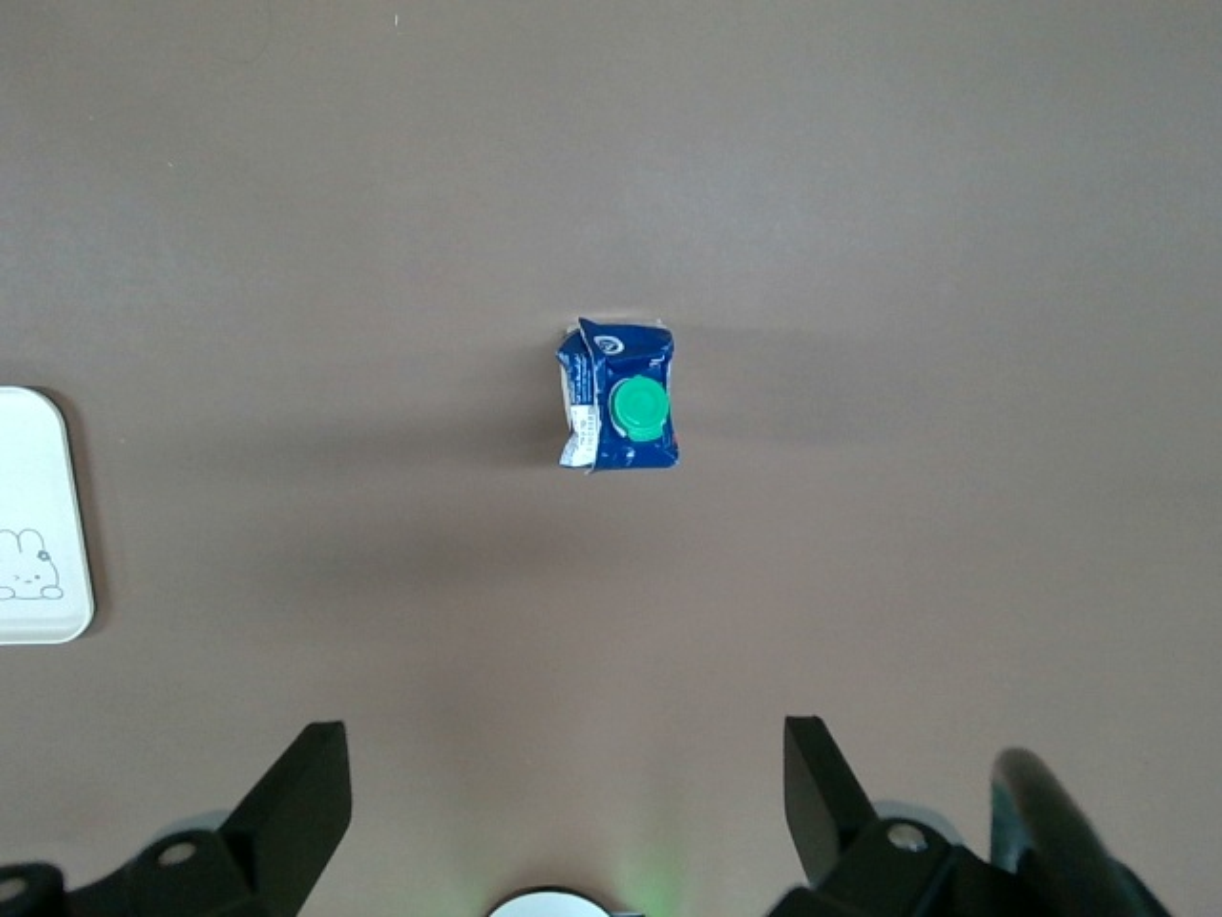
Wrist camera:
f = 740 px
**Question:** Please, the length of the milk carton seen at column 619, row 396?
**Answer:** Somewhere around 3.3 in.

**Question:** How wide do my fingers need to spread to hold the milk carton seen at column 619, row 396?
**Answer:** It measures about 2.2 in.

